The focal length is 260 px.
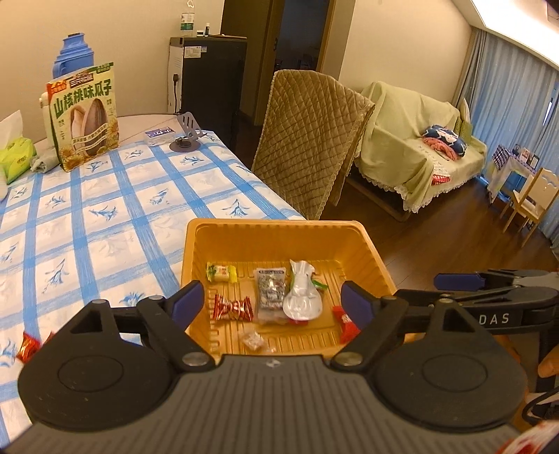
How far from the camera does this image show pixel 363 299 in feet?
0.351

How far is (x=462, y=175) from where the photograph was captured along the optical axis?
91.63 inches

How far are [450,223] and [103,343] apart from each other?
8.577 feet

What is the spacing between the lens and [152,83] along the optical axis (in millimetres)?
1117

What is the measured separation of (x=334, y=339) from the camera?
322 mm

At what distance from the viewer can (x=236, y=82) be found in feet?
3.525

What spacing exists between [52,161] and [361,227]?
76.1 centimetres

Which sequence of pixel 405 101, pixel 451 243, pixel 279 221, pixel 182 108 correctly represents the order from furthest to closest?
pixel 405 101
pixel 451 243
pixel 182 108
pixel 279 221

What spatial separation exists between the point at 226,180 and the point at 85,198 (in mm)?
324

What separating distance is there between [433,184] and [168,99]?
6.202 feet

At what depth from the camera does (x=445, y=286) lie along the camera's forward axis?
231 mm

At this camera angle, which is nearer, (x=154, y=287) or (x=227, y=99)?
(x=154, y=287)

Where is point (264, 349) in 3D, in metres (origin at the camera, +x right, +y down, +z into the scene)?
(-0.010, 0.159, 0.296)

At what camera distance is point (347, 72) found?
1.785 metres

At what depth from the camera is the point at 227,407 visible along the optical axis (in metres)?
0.044

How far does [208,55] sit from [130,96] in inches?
19.24

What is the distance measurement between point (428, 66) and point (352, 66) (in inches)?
54.56

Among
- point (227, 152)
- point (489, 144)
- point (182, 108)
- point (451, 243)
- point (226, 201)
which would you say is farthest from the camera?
point (489, 144)

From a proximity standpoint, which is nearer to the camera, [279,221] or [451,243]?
[279,221]

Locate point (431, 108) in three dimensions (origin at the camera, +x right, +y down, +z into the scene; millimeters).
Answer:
(1786, -1262, 2347)

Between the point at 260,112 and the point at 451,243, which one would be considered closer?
the point at 451,243

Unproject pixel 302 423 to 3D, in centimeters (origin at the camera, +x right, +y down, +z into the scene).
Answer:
(0.6, 4.0, 4.0)

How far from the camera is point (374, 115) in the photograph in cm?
176.0
